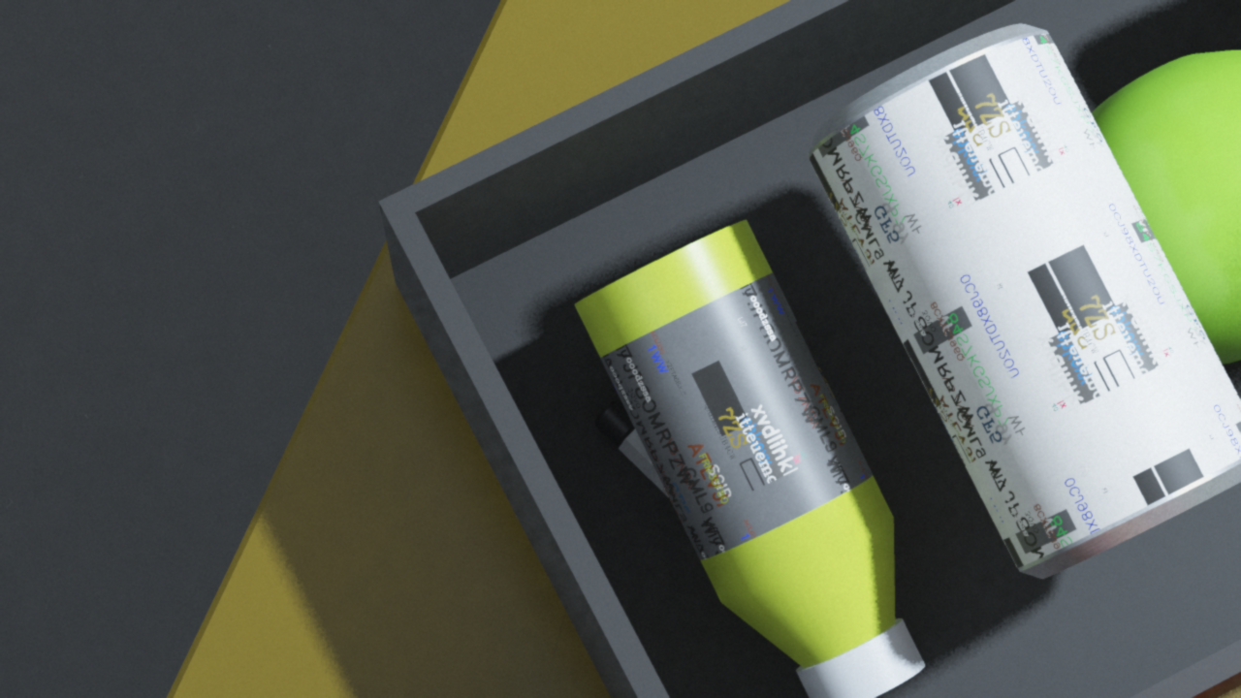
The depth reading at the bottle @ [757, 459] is 0.797 meters.
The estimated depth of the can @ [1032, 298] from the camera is 0.757 meters.
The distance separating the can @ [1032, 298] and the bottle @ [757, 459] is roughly 0.084 meters.
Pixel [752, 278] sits 0.807 meters from the camera.
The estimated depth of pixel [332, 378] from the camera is 0.868 meters.
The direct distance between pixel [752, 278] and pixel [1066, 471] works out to 0.099 meters.
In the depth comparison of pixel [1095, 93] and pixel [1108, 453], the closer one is pixel [1108, 453].
